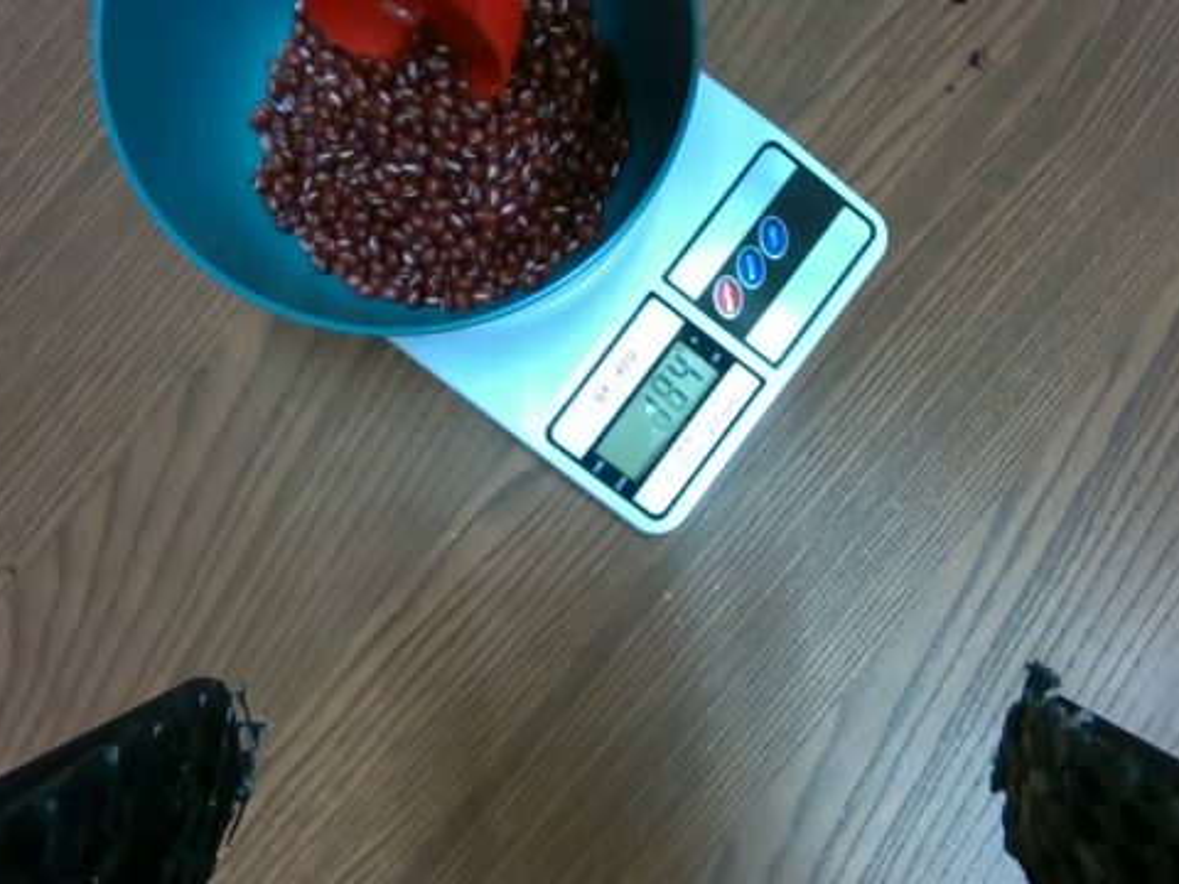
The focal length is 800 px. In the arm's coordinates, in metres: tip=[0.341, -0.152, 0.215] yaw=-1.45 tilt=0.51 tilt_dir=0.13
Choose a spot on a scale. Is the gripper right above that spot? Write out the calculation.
Scale: at (632, 376)
Where the gripper would land: (632, 559)
Error right in the picture ≈ -0.002 m
Error up in the picture ≈ 0.070 m
Picture right, in the arm's axes = (cos(yaw), sin(yaw)) = (cos(-1.45), sin(-1.45)) = (0.121, -0.993)
Picture up, in the arm's axes = (-sin(yaw), cos(yaw)) = (0.993, 0.121)
Move = error right · picture right + error up · picture up = -0.002 · (0.121, -0.993) + 0.070 · (0.993, 0.121) = (0.069, 0.010) m
Target = tip + move = (0.341, -0.152) + (0.069, 0.010) = (0.410, -0.142) m
Length of the move = √(0.069² + 0.010²) = 0.070 m
Lined up (within 0.02 m)? 0.070 ≥ 0.02, so no
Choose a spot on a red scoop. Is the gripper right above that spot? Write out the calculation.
Red scoop: at (369, 35)
Where the gripper would land: (632, 559)
Error right in the picture ≈ -0.088 m
Error up in the picture ≈ 0.175 m
Picture right, in the arm's axes = (cos(yaw), sin(yaw)) = (cos(-1.45), sin(-1.45)) = (0.121, -0.993)
Picture up, in the arm's axes = (-sin(yaw), cos(yaw)) = (0.993, 0.121)
Move = error right · picture right + error up · picture up = -0.088 · (0.121, -0.993) + 0.175 · (0.993, 0.121) = (0.163, 0.109) m
Target = tip + move = (0.341, -0.152) + (0.163, 0.109) = (0.504, -0.043) m
Length of the move = √(0.163² + 0.109²) = 0.196 m
Lined up (within 0.02 m)? 0.196 ≥ 0.02, so no
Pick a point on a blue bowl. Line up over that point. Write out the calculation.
Blue bowl: at (182, 50)
Where the gripper would land: (632, 559)
Error right in the picture ≈ -0.141 m
Error up in the picture ≈ 0.162 m
Picture right, in the arm's axes = (cos(yaw), sin(yaw)) = (cos(-1.45), sin(-1.45)) = (0.121, -0.993)
Picture up, in the arm's axes = (-sin(yaw), cos(yaw)) = (0.993, 0.121)
Move = error right · picture right + error up · picture up = -0.141 · (0.121, -0.993) + 0.162 · (0.993, 0.121) = (0.144, 0.160) m
Target = tip + move = (0.341, -0.152) + (0.144, 0.160) = (0.485, 0.008) m
Length of the move = √(0.144² + 0.160²) = 0.215 m
Lined up before moving (within 0.02 m)? 0.215 ≥ 0.02, so no
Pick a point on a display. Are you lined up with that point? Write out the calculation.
Display: at (654, 418)
Where the gripper would land: (632, 559)
Error right in the picture ≈ 0.008 m
Error up in the picture ≈ 0.054 m
Picture right, in the arm's axes = (cos(yaw), sin(yaw)) = (cos(-1.45), sin(-1.45)) = (0.121, -0.993)
Picture up, in the arm's axes = (-sin(yaw), cos(yaw)) = (0.993, 0.121)
Move = error right · picture right + error up · picture up = 0.008 · (0.121, -0.993) + 0.054 · (0.993, 0.121) = (0.055, -0.001) m
Target = tip + move = (0.341, -0.152) + (0.055, -0.001) = (0.396, -0.153) m
Length of the move = √(0.055² + (-0.001)²) = 0.055 m
Lined up (within 0.02 m)? 0.055 ≥ 0.02, so no
